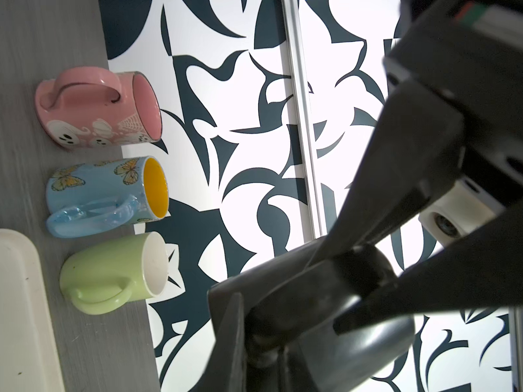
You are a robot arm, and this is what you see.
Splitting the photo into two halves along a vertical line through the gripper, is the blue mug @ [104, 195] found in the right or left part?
Left.

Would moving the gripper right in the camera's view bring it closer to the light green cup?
No.

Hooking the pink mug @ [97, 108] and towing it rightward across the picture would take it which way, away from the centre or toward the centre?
Toward the centre.

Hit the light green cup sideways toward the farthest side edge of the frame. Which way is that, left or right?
Right.

